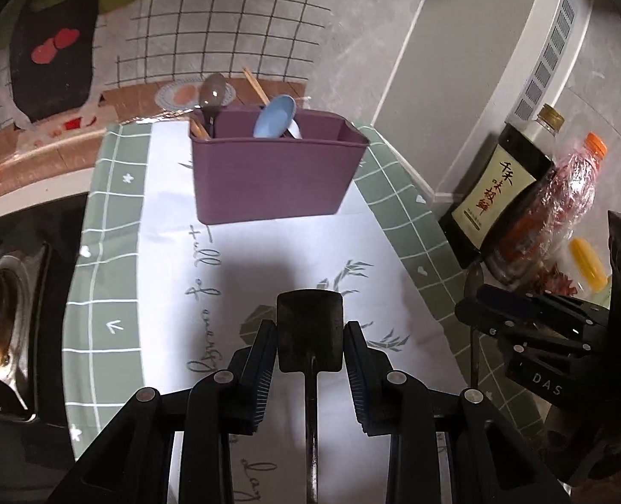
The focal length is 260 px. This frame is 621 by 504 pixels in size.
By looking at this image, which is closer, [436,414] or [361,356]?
[436,414]

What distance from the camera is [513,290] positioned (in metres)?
0.340

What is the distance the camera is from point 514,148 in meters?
0.229

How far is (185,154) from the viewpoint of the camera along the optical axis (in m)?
0.314

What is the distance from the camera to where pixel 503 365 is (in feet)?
0.787

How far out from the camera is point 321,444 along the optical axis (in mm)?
165

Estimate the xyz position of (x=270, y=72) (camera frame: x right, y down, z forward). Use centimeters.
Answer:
(-5.7, -25.9, 31.2)

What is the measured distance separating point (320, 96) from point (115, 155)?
31.8cm

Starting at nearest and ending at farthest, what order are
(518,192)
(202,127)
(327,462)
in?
1. (327,462)
2. (202,127)
3. (518,192)

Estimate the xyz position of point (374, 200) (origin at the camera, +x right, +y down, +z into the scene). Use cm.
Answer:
(9.3, -7.6, 37.1)

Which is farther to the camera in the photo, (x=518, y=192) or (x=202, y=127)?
(x=518, y=192)

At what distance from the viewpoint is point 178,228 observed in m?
0.259

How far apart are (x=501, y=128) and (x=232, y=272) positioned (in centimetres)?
40.0

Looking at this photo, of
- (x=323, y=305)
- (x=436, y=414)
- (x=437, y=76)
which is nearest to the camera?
(x=436, y=414)

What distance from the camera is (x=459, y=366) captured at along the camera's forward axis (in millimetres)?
236

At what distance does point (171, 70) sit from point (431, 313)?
453 mm

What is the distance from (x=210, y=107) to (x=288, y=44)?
0.164 meters

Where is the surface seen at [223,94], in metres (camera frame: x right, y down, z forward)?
(-0.091, -0.168, 0.232)

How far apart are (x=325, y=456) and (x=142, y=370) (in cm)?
16.1

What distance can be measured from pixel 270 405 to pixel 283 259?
14.6 centimetres

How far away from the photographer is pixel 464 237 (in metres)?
0.327

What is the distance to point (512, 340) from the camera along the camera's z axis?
4.84 inches

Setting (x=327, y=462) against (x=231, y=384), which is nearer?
(x=231, y=384)
